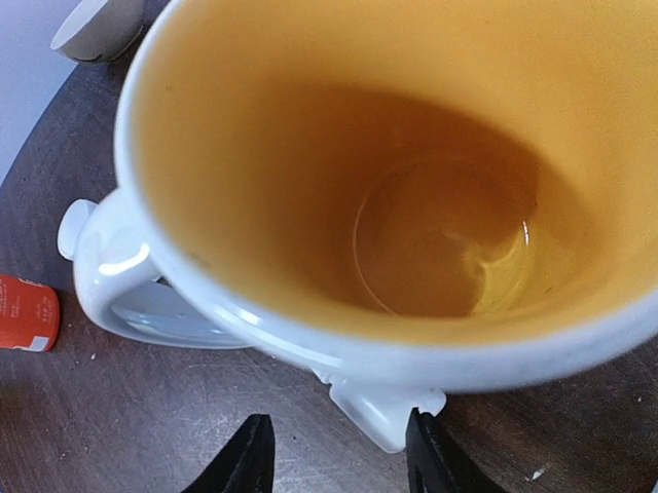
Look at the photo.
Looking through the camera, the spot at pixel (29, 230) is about 25.4 centimeters away.
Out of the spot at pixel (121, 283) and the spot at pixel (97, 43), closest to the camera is the spot at pixel (121, 283).
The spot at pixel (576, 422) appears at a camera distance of 10.3 centimeters.
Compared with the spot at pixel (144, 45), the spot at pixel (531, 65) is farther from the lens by 2.6 centimeters.
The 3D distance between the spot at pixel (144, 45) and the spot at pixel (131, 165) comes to 2.4 centimeters.
